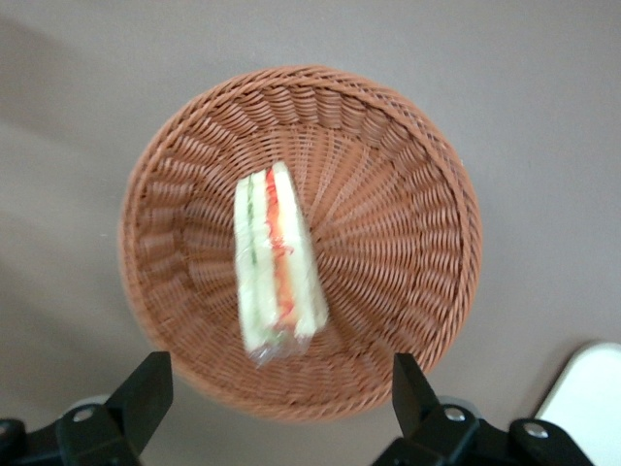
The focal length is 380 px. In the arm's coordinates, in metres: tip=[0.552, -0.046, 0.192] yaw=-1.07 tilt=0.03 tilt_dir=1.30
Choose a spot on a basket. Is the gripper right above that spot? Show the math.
Basket: pixel (408, 223)
Where the gripper would land: (296, 301)
Offset right in the image ~ 0.094 m
Offset up in the image ~ 0.039 m
Image right, in the arm's axes = (cos(yaw), sin(yaw)) = (cos(-1.07), sin(-1.07)) = (0.480, -0.877)
Image up, in the arm's axes = (-sin(yaw), cos(yaw)) = (0.877, 0.480)
Move = offset right * image right + offset up * image up = 0.094 * (0.480, -0.877) + 0.039 * (0.877, 0.480) = (0.079, -0.064) m
New position = tip + move = (0.552, -0.046) + (0.079, -0.064) = (0.631, -0.110) m
Length of the move = sqrt(0.079**2 + (-0.064)**2) = 0.102 m
Lined up (within 0.02 m)? 0.102 >= 0.02, so no
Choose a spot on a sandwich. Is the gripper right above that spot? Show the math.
Sandwich: pixel (277, 262)
Where the gripper would land: (296, 301)
Offset right in the image ~ -0.014 m
Offset up in the image ~ 0.022 m
Image right, in the arm's axes = (cos(yaw), sin(yaw)) = (cos(-1.07), sin(-1.07)) = (0.480, -0.877)
Image up, in the arm's axes = (-sin(yaw), cos(yaw)) = (0.877, 0.480)
Move = offset right * image right + offset up * image up = -0.014 * (0.480, -0.877) + 0.022 * (0.877, 0.480) = (0.013, 0.023) m
New position = tip + move = (0.552, -0.046) + (0.013, 0.023) = (0.565, -0.023) m
Length of the move = sqrt(0.013**2 + 0.023**2) = 0.026 m
Lined up (within 0.02 m)? 0.026 >= 0.02, so no
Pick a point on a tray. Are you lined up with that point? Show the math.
Tray: pixel (592, 388)
Where the gripper would land: (296, 301)
Offset right in the image ~ 0.283 m
Offset up in the image ~ -0.129 m
Image right, in the arm's axes = (cos(yaw), sin(yaw)) = (cos(-1.07), sin(-1.07)) = (0.480, -0.877)
Image up, in the arm's axes = (-sin(yaw), cos(yaw)) = (0.877, 0.480)
Move = offset right * image right + offset up * image up = 0.283 * (0.480, -0.877) + (-0.129) * (0.877, 0.480) = (0.023, -0.310) m
New position = tip + move = (0.552, -0.046) + (0.023, -0.310) = (0.575, -0.356) m
Length of the move = sqrt(0.023**2 + (-0.310)**2) = 0.311 m
Lined up (within 0.02 m)? 0.311 >= 0.02, so no
